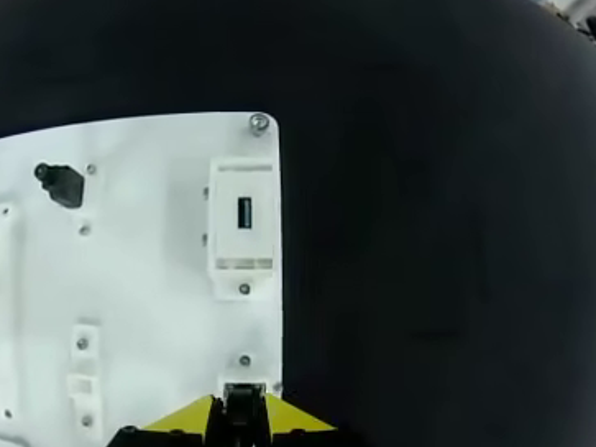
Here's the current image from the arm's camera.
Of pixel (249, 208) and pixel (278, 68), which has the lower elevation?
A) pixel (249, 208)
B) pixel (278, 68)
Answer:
B)
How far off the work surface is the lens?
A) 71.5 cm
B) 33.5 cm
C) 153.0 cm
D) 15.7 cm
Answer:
D)
